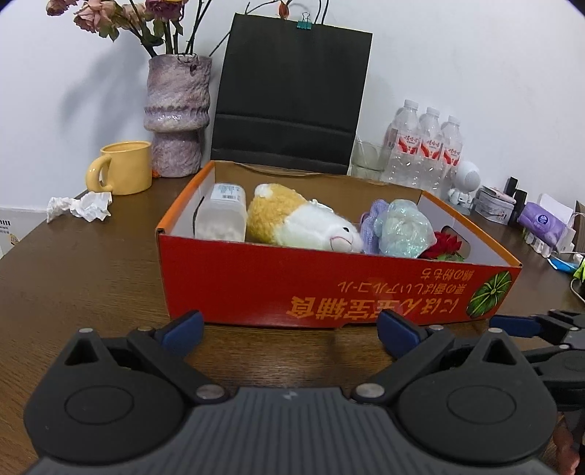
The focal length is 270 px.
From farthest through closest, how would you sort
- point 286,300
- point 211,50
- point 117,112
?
point 117,112 → point 211,50 → point 286,300

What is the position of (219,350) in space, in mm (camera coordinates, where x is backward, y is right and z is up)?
(-179, -50, -75)

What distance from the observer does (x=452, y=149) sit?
53.1cm

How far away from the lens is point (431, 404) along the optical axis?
4.9cm

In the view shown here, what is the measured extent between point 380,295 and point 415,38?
613 millimetres

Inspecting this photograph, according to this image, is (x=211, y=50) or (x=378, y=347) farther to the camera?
(x=211, y=50)

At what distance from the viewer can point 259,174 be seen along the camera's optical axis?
0.359m

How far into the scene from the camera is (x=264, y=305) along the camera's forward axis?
182 mm

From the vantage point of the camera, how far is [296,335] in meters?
0.203

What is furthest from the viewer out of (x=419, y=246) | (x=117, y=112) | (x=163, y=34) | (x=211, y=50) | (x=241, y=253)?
(x=117, y=112)

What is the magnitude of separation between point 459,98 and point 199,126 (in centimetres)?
61.0

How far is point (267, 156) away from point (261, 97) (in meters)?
0.109

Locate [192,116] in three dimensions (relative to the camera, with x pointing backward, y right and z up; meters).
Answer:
(-0.432, -0.177, 0.234)

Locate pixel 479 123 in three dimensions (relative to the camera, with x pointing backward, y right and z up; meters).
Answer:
(-0.543, 0.502, 0.323)

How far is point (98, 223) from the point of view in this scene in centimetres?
30.0

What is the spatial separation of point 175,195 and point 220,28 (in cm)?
37.7

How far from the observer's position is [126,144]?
41.6cm

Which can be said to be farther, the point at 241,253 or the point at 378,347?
the point at 378,347

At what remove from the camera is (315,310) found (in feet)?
0.619

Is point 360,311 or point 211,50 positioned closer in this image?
point 360,311

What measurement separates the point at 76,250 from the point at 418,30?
762mm

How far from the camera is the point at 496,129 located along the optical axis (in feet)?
1.794

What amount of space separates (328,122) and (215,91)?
0.251 metres
